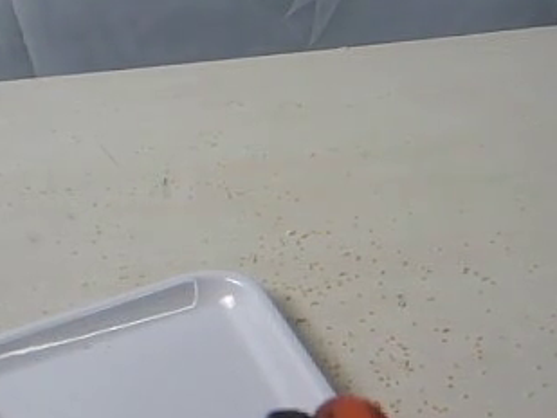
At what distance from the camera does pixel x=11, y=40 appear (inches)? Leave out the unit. 32.0
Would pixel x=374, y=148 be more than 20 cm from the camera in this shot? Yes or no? yes
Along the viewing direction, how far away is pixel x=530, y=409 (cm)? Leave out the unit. 35.7
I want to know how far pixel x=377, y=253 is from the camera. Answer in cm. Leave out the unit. 45.7
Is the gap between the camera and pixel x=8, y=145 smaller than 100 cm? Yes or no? yes
